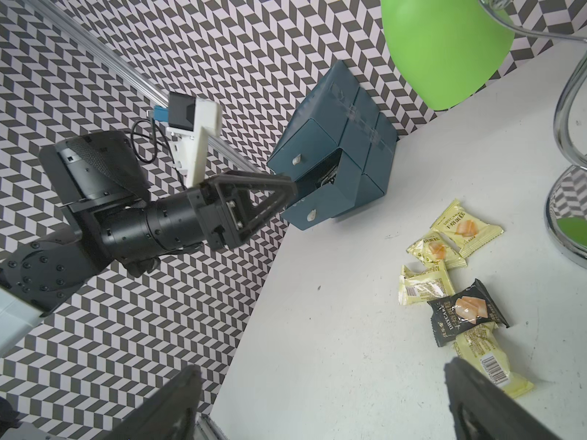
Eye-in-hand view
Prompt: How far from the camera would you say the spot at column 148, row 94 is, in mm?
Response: 827 mm

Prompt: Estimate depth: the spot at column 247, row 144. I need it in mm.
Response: 878 mm

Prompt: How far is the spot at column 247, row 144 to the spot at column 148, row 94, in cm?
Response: 34.0 cm

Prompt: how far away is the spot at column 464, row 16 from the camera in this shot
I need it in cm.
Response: 19.3 cm

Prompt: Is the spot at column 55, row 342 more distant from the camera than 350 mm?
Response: yes

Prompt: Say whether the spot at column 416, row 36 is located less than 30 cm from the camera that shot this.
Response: yes

